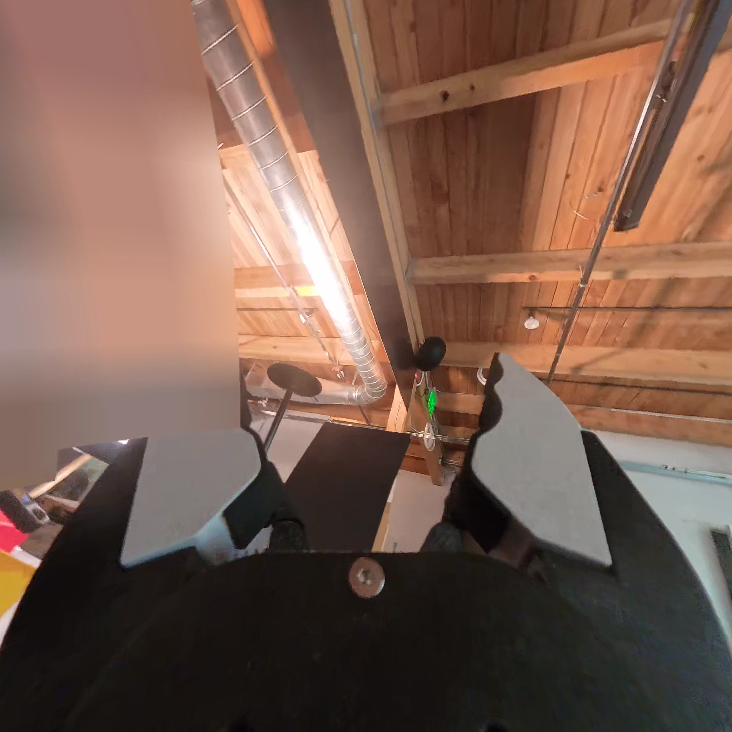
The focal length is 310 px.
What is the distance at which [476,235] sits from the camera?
8.520ft

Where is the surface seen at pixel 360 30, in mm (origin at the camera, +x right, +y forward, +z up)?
(-28, 1689, 1846)

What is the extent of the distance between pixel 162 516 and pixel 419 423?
4.497m

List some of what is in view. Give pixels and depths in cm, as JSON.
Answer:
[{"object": "wooden ceiling", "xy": [515, 178], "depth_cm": 217.3}]

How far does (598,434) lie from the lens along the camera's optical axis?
432.1 centimetres

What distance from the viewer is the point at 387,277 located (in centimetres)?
235.1

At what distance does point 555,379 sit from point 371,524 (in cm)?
397.2

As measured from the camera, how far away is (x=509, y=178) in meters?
2.184

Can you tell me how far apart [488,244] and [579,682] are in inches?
117.89

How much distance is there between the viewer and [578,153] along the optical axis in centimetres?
196.7

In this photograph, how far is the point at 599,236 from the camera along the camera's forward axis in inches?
75.56

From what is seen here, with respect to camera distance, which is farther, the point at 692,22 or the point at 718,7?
the point at 692,22

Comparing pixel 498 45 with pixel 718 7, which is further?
pixel 498 45

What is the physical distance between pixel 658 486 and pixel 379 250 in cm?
471.3

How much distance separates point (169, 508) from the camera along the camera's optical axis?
0.208 ft

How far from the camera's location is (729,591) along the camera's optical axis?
3290 millimetres

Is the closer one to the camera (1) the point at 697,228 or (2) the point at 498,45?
(2) the point at 498,45

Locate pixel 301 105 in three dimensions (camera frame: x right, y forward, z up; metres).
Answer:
(-0.275, 1.314, 1.113)
